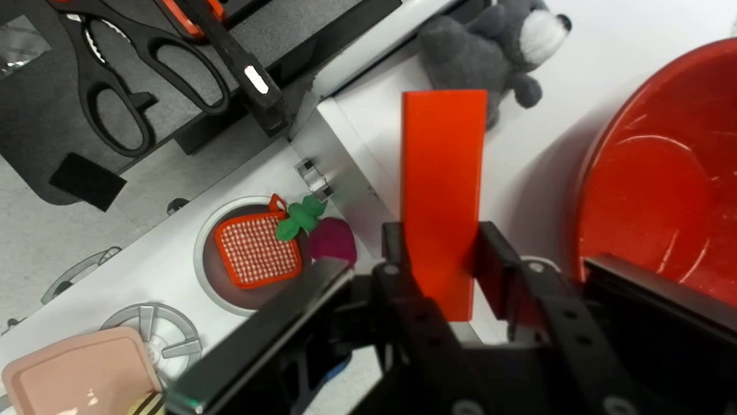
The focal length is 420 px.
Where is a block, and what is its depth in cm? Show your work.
Position in the image: (443, 172)
Edge pixels: (401, 201), (478, 206)
Size in pixels = √((478 − 401)² + (206 − 201)²) = 77 px
Real size ≈ 2.9 cm
Depth = focal length × real size / size in pixels = 420 × 2.9 / 77 = 15.8 cm
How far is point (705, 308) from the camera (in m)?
0.107
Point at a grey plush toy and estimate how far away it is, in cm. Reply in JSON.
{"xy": [466, 63], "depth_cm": 16.5}
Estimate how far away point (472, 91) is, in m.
0.144
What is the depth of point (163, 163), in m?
0.930
